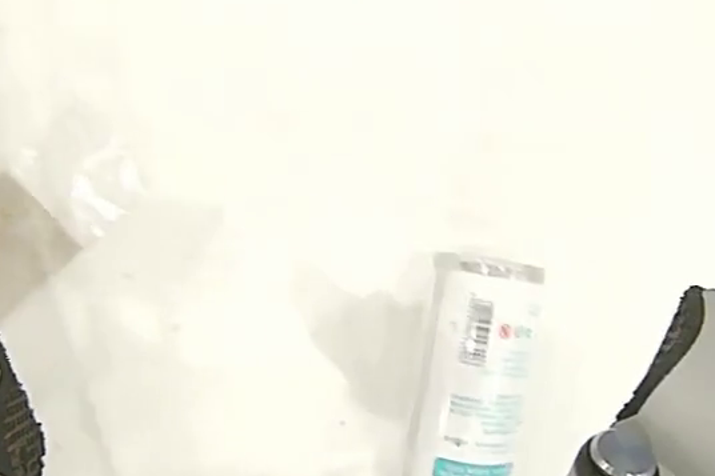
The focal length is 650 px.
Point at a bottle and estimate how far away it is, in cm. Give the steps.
Position in the image: (475, 398)
Edges: (419, 388), (526, 408)
Apparent size = √((526 − 419)² + (408 − 388)²) = 109 px
Actual size ≈ 3.6 cm
Distance = focal length × actual size / apparent size = 650 × 3.6 / 109 = 21.5 cm
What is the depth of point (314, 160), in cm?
25.0
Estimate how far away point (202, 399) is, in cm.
26.1
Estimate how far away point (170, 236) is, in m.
0.259
